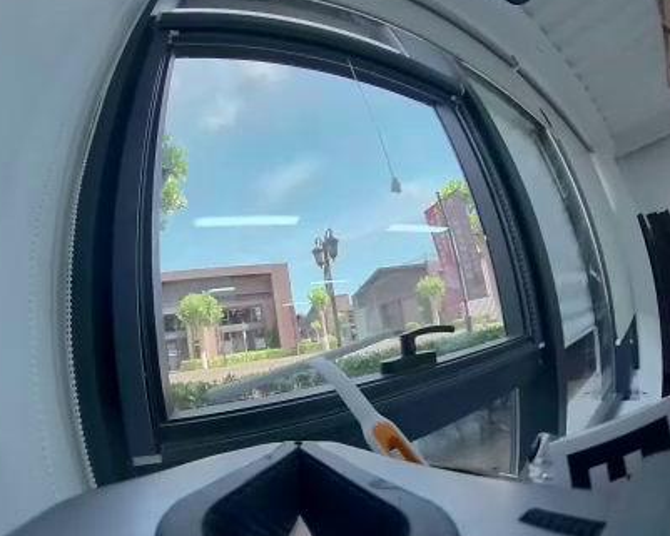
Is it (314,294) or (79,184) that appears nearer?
(79,184)

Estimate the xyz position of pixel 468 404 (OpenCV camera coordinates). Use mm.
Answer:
(250, 234, 394)

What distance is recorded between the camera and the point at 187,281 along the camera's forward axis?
13.49 inches

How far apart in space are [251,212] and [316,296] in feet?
0.605

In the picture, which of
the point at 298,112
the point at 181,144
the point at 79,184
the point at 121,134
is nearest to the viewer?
the point at 79,184

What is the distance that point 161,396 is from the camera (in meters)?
0.224

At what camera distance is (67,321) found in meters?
0.158

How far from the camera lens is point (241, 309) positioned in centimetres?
36.7

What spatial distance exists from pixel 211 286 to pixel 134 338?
0.156 meters

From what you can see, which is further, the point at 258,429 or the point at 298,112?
the point at 298,112

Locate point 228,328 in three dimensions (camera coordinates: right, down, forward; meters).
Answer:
(-0.160, 0.087, 0.348)

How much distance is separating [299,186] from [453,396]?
469 mm

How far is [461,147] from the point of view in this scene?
73.7 cm

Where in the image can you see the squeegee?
[360, 409]

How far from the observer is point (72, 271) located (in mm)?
177

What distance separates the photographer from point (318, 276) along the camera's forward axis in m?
0.445

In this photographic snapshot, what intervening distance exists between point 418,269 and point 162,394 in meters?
0.526

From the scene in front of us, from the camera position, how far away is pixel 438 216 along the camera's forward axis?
642mm
